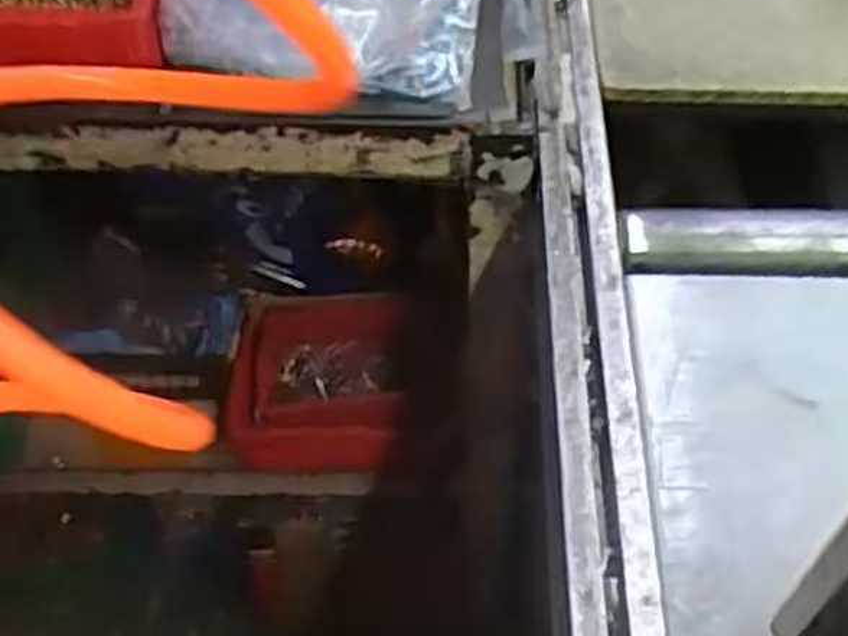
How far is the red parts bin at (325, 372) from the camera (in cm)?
88.4
